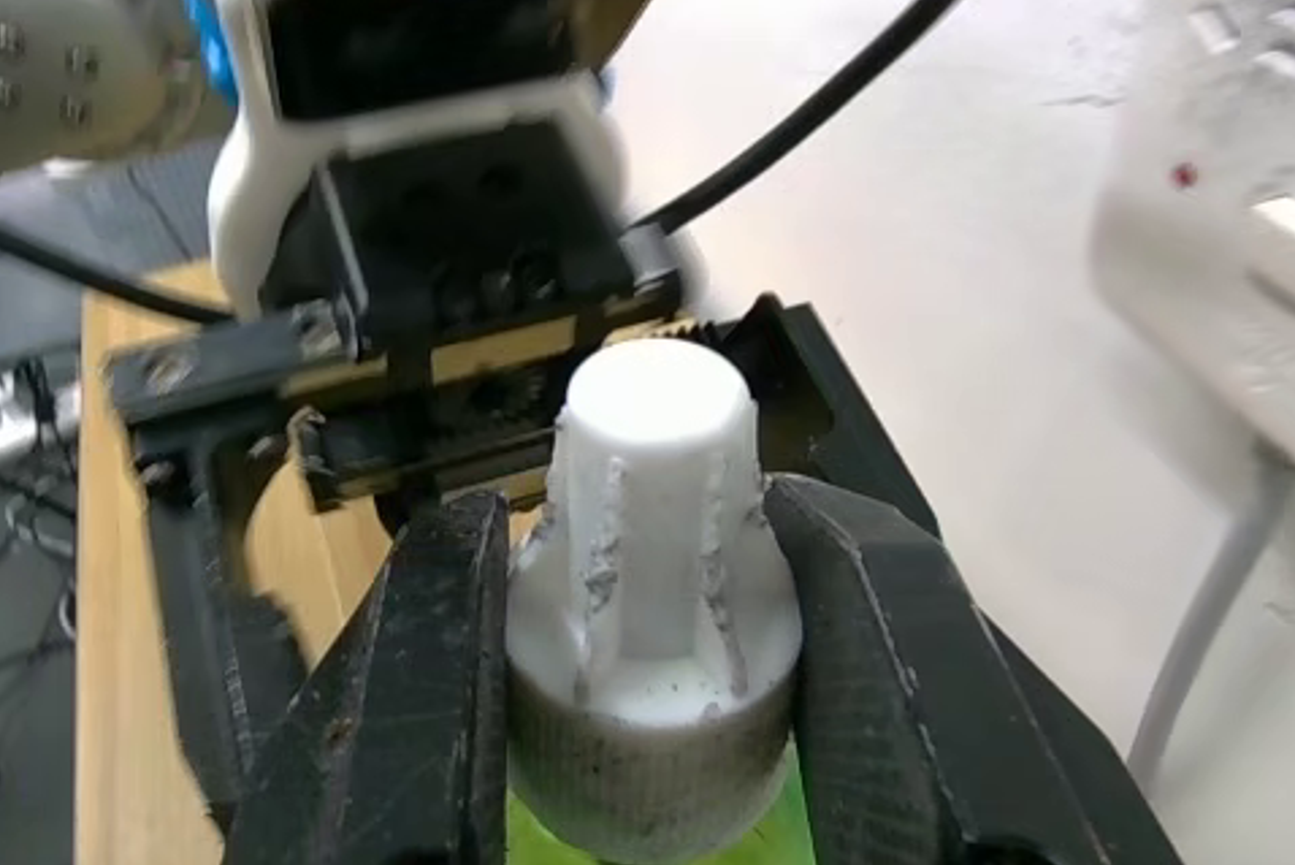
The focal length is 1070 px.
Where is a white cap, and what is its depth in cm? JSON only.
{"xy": [651, 627], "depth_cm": 8.0}
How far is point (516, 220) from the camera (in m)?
0.14
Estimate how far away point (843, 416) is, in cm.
14.3
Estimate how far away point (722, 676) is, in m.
0.08
